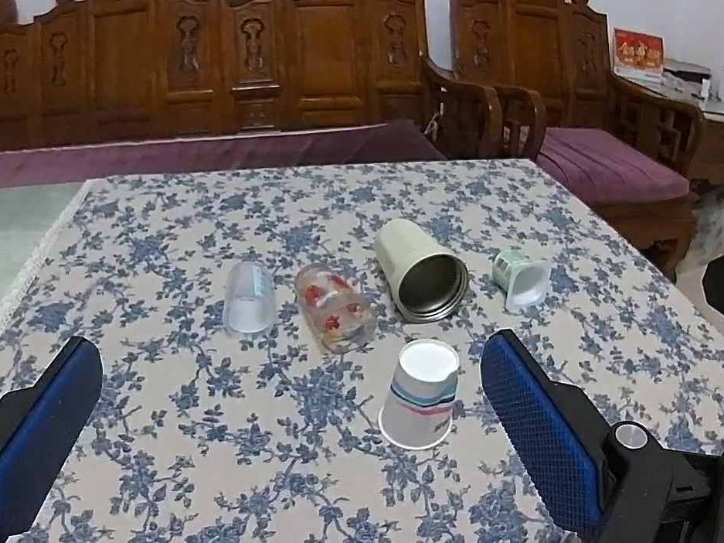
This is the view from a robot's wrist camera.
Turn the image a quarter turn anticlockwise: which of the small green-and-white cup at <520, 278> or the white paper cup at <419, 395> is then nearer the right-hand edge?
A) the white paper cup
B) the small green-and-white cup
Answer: A) the white paper cup
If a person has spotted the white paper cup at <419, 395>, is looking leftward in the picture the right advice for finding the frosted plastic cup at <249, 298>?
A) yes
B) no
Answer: A) yes
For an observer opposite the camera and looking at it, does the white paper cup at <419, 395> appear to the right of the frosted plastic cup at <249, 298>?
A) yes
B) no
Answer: B) no
